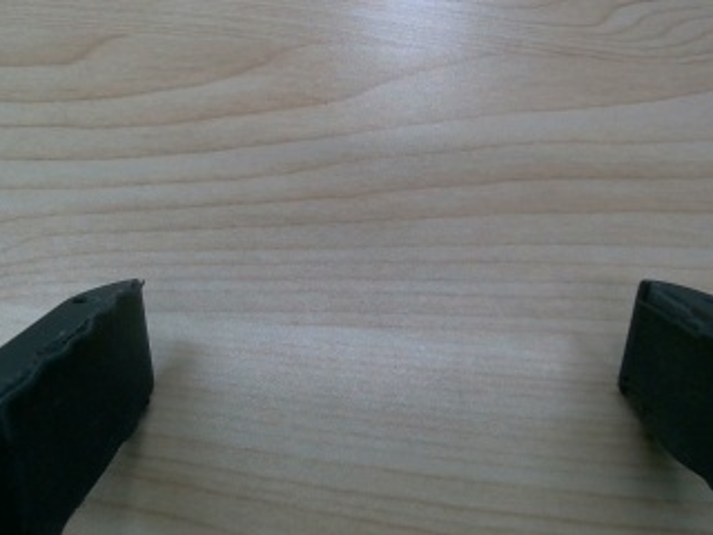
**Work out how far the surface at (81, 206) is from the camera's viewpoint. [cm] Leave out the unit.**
11.6

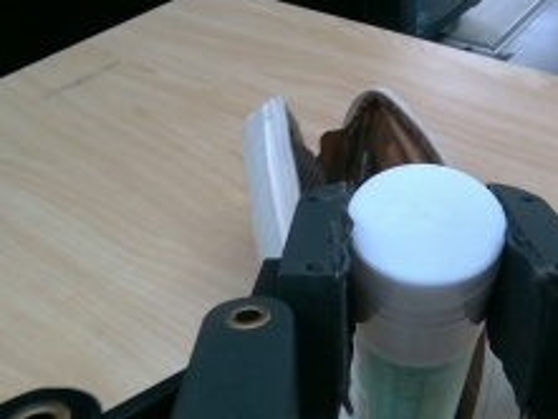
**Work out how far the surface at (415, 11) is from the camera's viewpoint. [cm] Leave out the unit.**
157.9

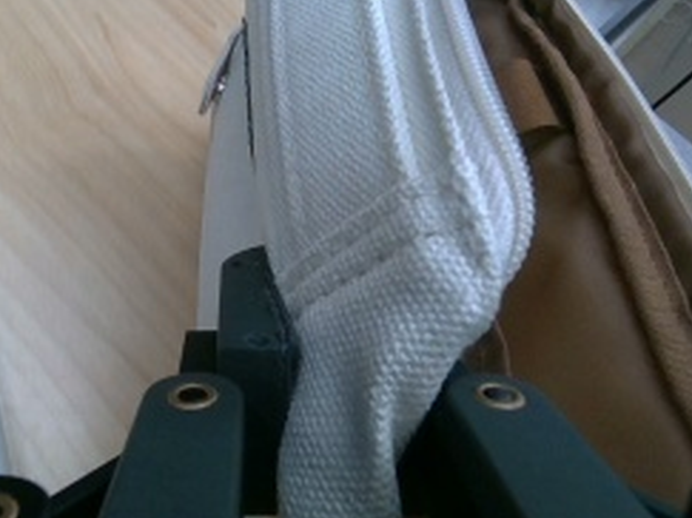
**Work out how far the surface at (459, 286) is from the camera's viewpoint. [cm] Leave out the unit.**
7.4

